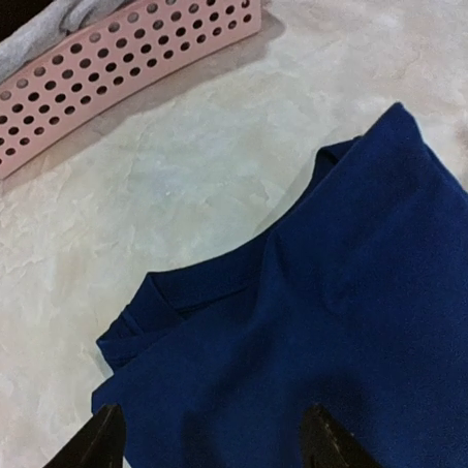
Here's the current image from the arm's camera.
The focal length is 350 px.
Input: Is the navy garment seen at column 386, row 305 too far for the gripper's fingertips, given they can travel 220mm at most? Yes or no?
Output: No.
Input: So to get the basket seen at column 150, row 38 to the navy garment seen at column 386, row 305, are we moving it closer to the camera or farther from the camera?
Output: Closer.
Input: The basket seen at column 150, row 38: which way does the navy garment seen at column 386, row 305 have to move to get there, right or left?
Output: Left.
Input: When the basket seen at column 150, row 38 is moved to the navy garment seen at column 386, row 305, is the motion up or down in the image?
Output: Down.
